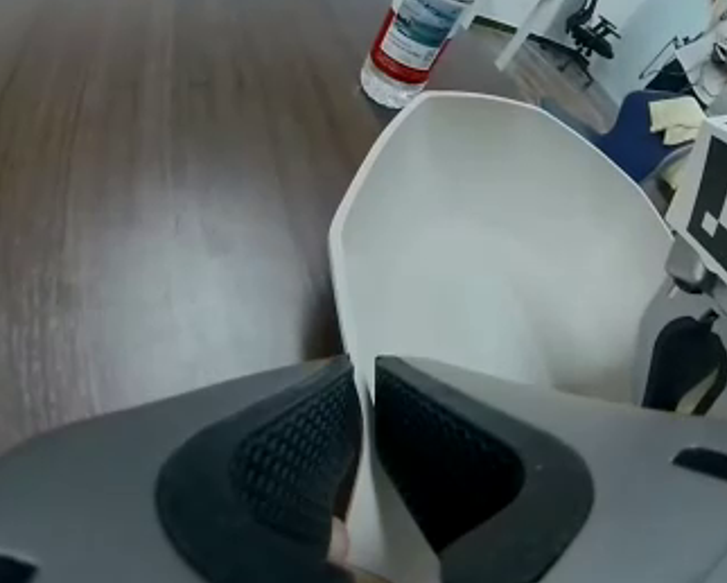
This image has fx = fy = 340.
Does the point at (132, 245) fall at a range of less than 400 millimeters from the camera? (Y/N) Y.
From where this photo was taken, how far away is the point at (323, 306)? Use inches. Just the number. 8.2
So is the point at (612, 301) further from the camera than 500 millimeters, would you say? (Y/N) N.
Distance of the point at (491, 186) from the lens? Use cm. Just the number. 23.7
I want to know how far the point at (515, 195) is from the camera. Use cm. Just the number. 24.4
